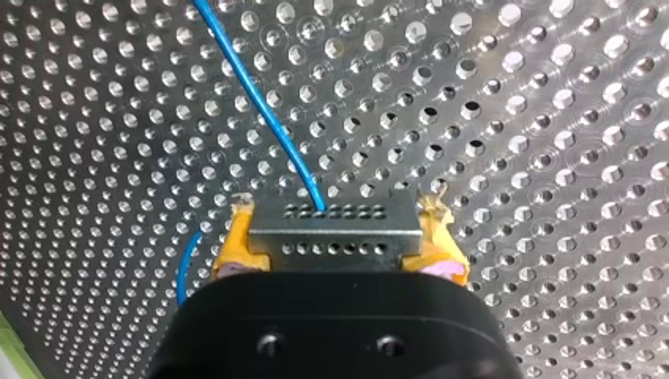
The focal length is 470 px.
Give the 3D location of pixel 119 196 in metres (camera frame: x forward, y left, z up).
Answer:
(0.332, 0.150, -0.001)

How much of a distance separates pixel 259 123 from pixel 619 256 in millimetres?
204

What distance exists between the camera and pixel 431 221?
12.7 centimetres

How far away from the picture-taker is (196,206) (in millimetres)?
317

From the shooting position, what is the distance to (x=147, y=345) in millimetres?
424

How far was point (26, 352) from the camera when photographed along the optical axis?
506 mm

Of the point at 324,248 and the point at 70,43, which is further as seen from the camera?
the point at 70,43

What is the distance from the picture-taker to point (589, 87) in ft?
0.682

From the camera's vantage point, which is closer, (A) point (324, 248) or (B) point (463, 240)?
(A) point (324, 248)

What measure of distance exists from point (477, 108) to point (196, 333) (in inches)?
7.44

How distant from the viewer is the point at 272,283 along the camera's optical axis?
0.287 feet

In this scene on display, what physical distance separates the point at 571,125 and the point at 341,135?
11.2 centimetres

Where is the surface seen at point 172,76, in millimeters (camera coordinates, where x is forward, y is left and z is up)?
(270, 91, 67)

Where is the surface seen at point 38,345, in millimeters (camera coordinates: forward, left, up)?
(487, 303, -154)

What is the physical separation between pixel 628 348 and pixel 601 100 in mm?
155

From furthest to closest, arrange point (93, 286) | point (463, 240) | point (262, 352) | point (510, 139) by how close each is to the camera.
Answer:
point (93, 286)
point (463, 240)
point (510, 139)
point (262, 352)

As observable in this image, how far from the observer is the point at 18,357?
1.698 feet

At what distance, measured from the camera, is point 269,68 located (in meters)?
0.248

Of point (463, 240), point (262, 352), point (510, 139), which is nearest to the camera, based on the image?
point (262, 352)

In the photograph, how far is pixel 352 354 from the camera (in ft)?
0.242

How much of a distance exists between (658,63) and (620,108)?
22 mm

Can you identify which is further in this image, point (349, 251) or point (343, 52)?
point (343, 52)

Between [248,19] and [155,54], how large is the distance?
0.205 ft
